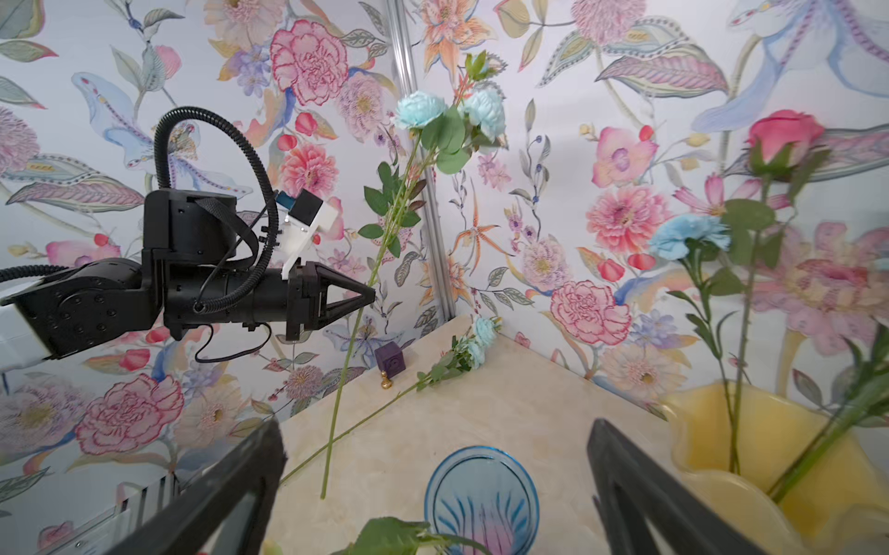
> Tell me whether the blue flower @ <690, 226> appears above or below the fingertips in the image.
above
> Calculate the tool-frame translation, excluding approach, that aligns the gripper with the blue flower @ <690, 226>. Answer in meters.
right 0.278 / down 0.027
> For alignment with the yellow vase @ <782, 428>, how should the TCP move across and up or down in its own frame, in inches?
right 13.1 / down 7.0
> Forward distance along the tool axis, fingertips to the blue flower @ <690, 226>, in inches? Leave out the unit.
10.3
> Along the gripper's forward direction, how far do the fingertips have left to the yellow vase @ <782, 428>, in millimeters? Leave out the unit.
142
